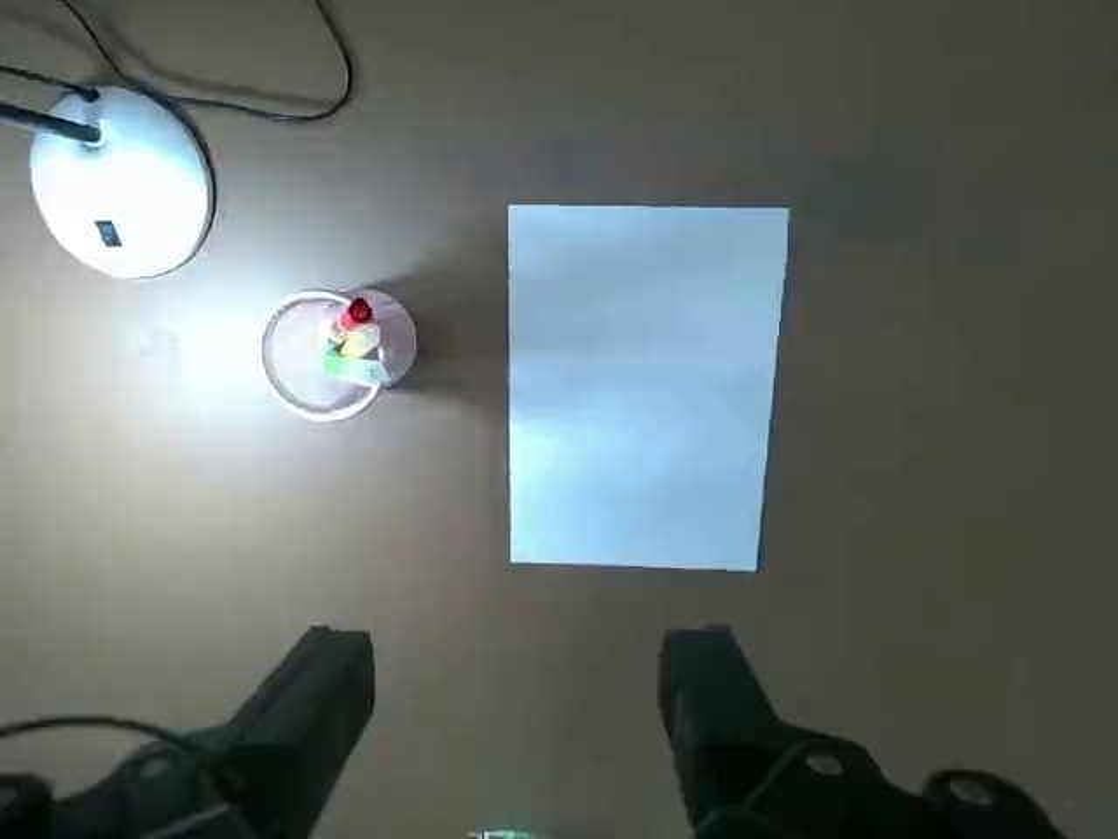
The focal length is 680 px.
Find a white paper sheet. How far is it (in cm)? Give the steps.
Position in the image: (647, 306)
Opposite edges: (644, 566), (649, 209)
Apparent span = sqrt((649 - 644)^2 + (566 - 209)^2) = 357 px
Physical span ≈ 29.3 cm
Depth = focal length * physical span / apparent span = 680 * 29.3 / 357 = 55.8 cm
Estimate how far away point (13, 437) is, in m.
0.58
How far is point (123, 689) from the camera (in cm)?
63.9
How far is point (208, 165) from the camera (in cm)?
51.8
